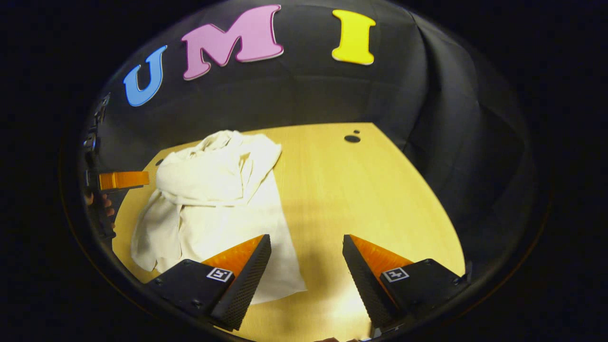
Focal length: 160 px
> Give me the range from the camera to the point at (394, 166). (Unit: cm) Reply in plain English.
From where the picture was taken, the point at (394, 166) is about 36.4 centimetres away.
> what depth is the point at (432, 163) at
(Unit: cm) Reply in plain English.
From where the picture was taken, the point at (432, 163) is about 50.8 centimetres away.
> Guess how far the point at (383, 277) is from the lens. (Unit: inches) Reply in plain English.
The point at (383, 277) sits 2.4 inches from the camera.
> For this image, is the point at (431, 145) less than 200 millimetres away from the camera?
No.
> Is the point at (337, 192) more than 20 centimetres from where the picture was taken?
Yes.
